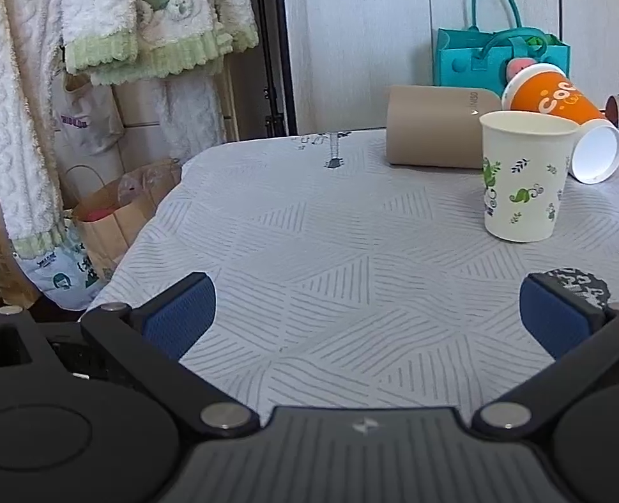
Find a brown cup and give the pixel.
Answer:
(437,136)

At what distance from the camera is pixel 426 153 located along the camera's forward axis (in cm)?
41.9

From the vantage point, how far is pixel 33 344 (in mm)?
82

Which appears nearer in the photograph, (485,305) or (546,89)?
(485,305)

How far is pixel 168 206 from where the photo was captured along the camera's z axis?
0.415 metres

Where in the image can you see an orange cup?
(565, 120)

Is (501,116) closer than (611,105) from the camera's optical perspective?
Yes

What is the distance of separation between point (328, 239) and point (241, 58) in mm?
1094

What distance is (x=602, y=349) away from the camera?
0.075 m

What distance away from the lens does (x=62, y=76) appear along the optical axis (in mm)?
1077

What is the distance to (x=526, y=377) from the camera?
0.690 ft

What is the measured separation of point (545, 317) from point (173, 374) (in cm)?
9.6

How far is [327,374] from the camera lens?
0.765 ft

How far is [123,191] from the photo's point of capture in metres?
1.134

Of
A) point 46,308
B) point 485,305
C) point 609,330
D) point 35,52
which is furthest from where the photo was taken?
point 46,308

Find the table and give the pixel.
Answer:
[357,245]

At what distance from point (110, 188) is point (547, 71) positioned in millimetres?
1065

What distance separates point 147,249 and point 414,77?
3.032 ft

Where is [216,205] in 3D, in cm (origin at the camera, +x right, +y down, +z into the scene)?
(-8.1, -3.9, 41.0)

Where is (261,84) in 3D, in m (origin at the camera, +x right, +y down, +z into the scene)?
(-0.154, -0.507, 1.399)
